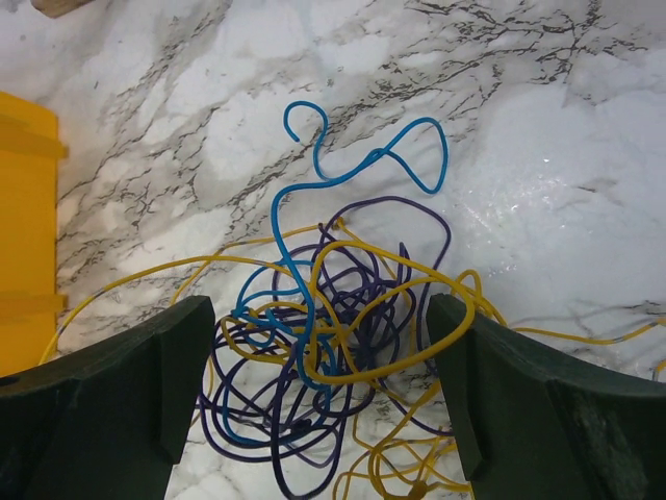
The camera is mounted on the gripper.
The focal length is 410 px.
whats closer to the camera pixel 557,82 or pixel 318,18 pixel 557,82
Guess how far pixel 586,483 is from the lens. 2.5 inches
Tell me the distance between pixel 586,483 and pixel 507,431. 0.9 inches
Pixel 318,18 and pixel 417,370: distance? 6.8 inches
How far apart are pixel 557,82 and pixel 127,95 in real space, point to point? 8.7 inches
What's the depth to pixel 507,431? 3.4 inches
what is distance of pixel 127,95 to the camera 9.1 inches
